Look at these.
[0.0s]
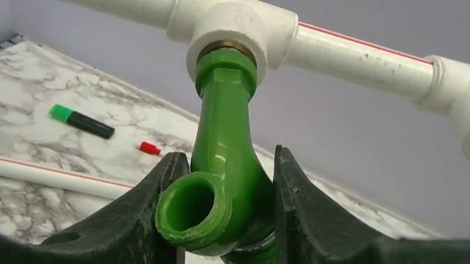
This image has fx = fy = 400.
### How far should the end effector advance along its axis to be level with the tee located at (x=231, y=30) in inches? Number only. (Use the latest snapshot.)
2.3

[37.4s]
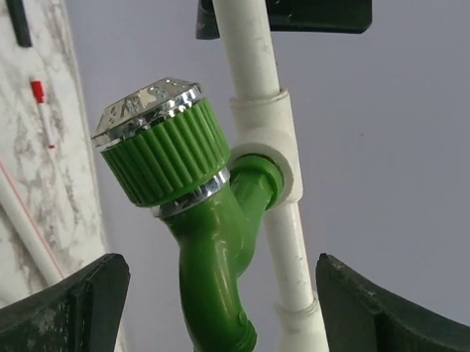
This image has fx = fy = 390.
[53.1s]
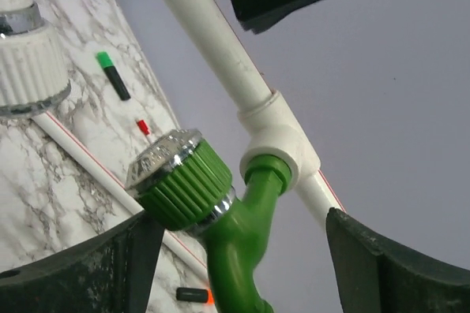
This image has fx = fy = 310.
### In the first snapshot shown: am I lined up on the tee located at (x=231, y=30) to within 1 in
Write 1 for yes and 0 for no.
1

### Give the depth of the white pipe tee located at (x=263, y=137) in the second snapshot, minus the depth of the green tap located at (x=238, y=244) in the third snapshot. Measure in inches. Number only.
2.0

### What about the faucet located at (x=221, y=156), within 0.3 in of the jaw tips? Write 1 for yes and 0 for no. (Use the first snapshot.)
0

